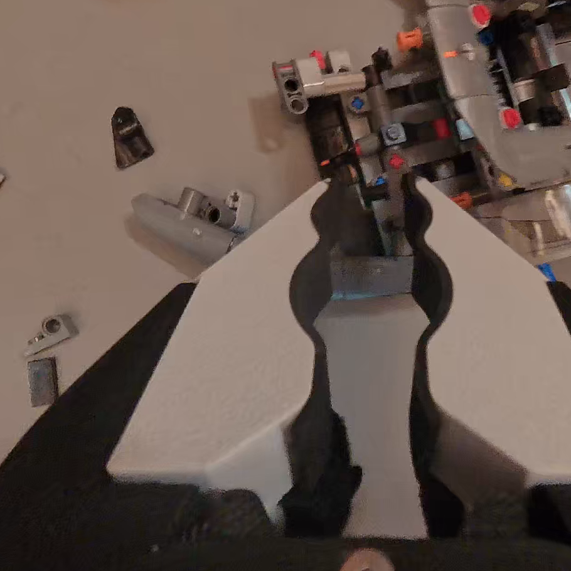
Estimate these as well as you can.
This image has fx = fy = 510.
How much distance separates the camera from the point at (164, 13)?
Around 20.3 cm.
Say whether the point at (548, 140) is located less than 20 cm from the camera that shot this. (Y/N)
Y
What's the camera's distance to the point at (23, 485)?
It's about 7.1 cm away.
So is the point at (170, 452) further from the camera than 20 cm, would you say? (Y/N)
N
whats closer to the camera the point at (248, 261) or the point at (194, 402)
The point at (194, 402) is closest.
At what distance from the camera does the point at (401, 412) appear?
Depth: 20.1 cm.
